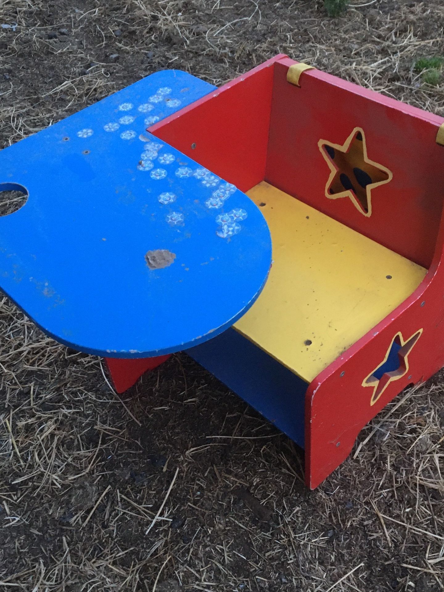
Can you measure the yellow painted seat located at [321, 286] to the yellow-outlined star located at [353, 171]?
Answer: It's about 178 mm.
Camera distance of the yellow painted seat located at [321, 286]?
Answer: 1154 mm.
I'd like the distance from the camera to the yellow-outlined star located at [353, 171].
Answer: The camera is 1200 mm from the yellow-outlined star located at [353, 171].
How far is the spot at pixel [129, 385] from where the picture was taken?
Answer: The spot at pixel [129, 385] sits about 1281 mm away.
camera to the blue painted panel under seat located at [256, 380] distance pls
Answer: The blue painted panel under seat located at [256, 380] sits about 1164 mm away.
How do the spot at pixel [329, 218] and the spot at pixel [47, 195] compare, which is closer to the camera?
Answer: Going with the spot at pixel [47, 195].
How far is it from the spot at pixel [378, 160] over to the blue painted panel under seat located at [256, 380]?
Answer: Roughly 346 mm in a straight line.
